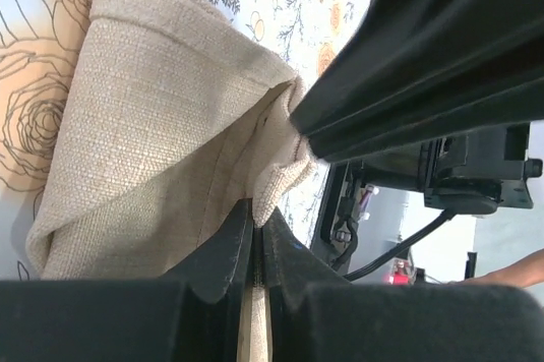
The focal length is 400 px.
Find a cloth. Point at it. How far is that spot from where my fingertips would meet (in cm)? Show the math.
Where the fingertips would meet: pixel (257, 210), depth: about 14.9 cm
Cloth: pixel (175, 130), depth: about 11.6 cm
Forward = object depth - fingertip depth = 11.6 - 14.9 = -3.3 cm
Right of the fingertips: about -2.4 cm
Down from the fingertips: about -2.7 cm
Total distance = sqrt(forward^2 + right^2 + down^2) = sqrt((-3.3)^2 + (-2.4)^2 + (-2.7)^2) = 4.9 cm
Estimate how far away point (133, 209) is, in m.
0.12
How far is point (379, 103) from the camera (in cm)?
8.4
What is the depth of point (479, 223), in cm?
228.9
